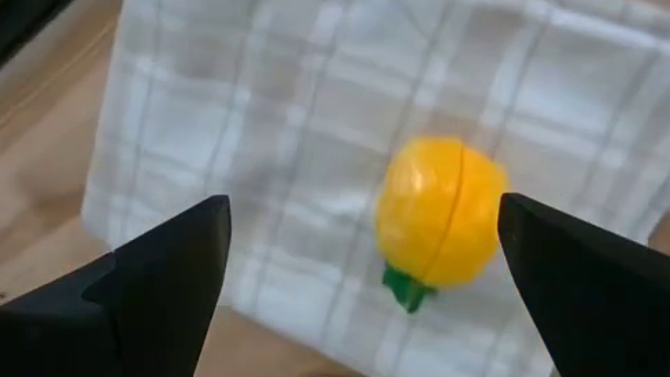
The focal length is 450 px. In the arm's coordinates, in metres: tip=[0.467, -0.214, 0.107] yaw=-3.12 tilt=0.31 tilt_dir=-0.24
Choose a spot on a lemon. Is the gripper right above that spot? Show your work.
Lemon: pixel (441, 214)
Spot straight below the gripper: (404, 145)
Offset right in the image ≈ 0.016 m
Offset up in the image ≈ -0.017 m
Image right, in the arm's axes = (cos(yaw), sin(yaw)) = (cos(-3.12), sin(-3.12)) = (-1.000, -0.022)
Image up, in the arm's axes = (-sin(yaw), cos(yaw)) = (0.022, -1.000)
Move = offset right × image right + offset up × image up = 0.016 × (-1.000, -0.022) + (-0.017) × (0.022, -1.000) = (-0.016, 0.017) m
Goal = tip + move = (0.467, -0.214) + (-0.016, 0.017) = (0.451, -0.197) m
Length of the move = √((-0.016)² + 0.017²) = 0.023 m
Lined up (within 0.02 m)? 0.023 ≥ 0.02, so no
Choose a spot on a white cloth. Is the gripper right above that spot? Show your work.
White cloth: pixel (291, 67)
Spot straight below the gripper: (404, 145)
Offset right in the image ≈ -0.054 m
Offset up in the image ≈ 0.022 m
Image right, in the arm's axes = (cos(yaw), sin(yaw)) = (cos(-3.12), sin(-3.12)) = (-1.000, -0.022)
Image up, in the arm's axes = (-sin(yaw), cos(yaw)) = (0.022, -1.000)
Move = offset right × image right + offset up × image up = -0.054 × (-1.000, -0.022) + 0.022 × (0.022, -1.000) = (0.054, -0.021) m
Goal = tip + move = (0.467, -0.214) + (0.054, -0.021) = (0.521, -0.235) m
Length of the move = √(0.054² + (-0.021)²) = 0.058 m
Lined up (within 0.02 m)? 0.058 ≥ 0.02, so no
